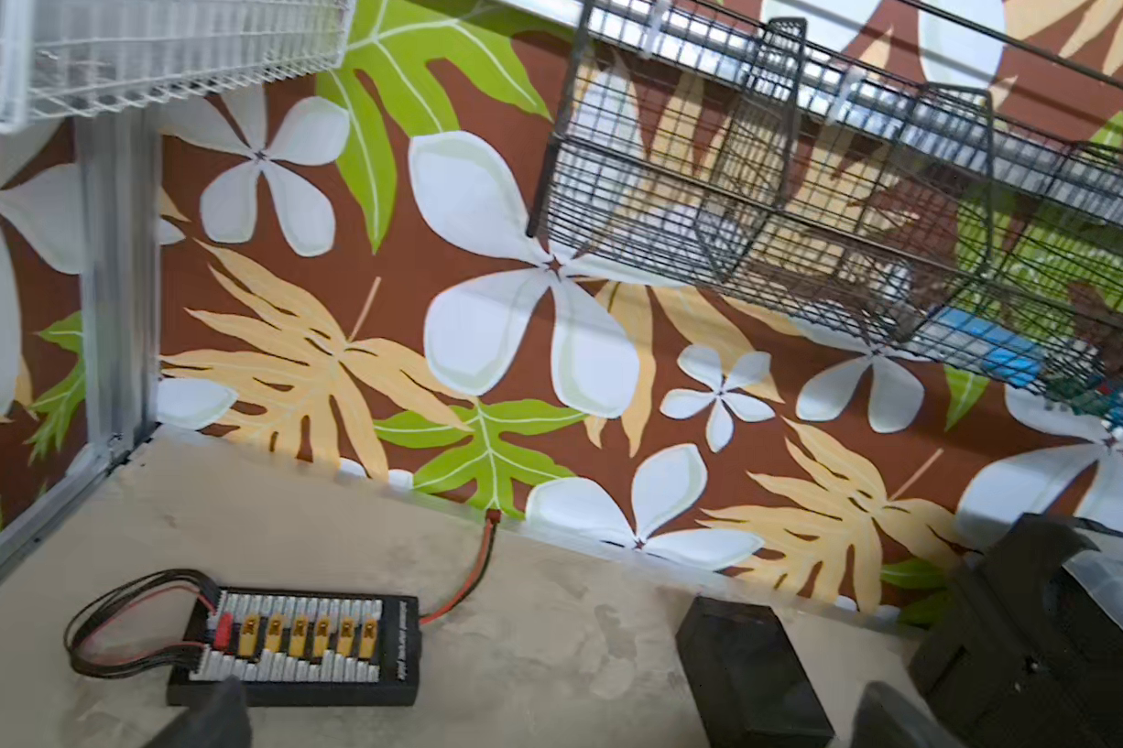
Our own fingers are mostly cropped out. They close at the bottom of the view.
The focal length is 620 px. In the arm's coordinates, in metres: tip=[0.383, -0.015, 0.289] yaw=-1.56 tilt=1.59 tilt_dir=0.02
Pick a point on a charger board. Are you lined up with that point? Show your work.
Charger board: at (296, 650)
Going straight down, the gripper lands: below the image
Gap right in the image ≈ -0.087 m
Gap up in the image ≈ 0.207 m
Image right, in the arm's axes = (cos(yaw), sin(yaw)) = (cos(-1.56), sin(-1.56)) = (0.011, -1.000)
Image up, in the arm's axes = (-sin(yaw), cos(yaw)) = (1.000, 0.011)
Move = gap right × image right + gap up × image up = -0.087 × (0.011, -1.000) + 0.207 × (1.000, 0.011) = (0.206, 0.089) m
Goal = tip + move = (0.383, -0.015) + (0.206, 0.089) = (0.589, 0.074) m
Distance to move = √(0.206² + 0.089²) = 0.224 m
Lined up (within 0.02 m)? 0.224 ≥ 0.02, so no
